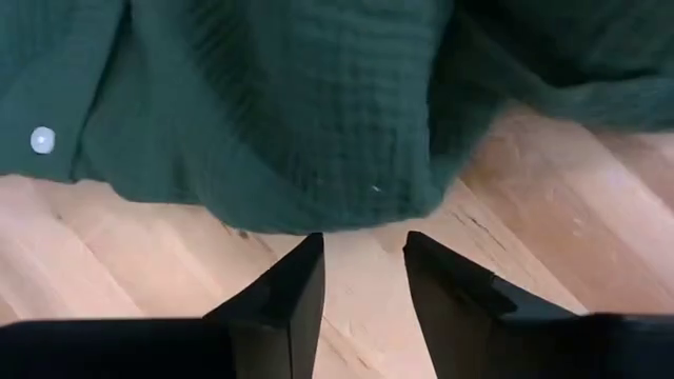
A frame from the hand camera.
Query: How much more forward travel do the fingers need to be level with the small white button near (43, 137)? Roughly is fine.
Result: Approximately 8 centimeters
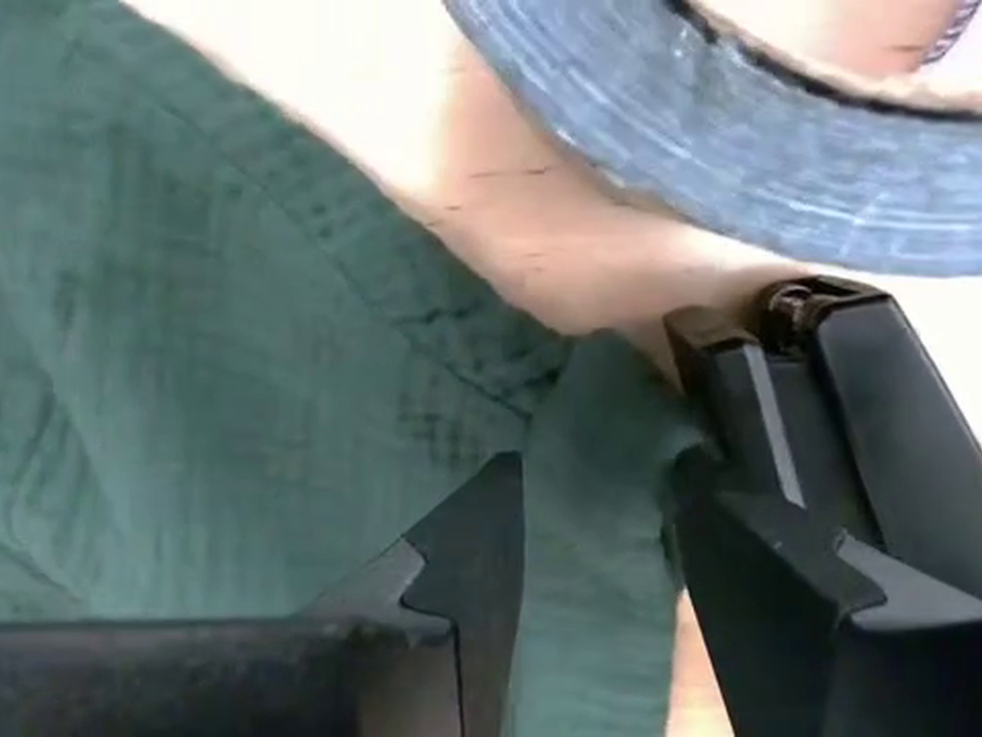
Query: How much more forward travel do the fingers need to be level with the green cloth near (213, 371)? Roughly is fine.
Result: Approximately 3 centimeters
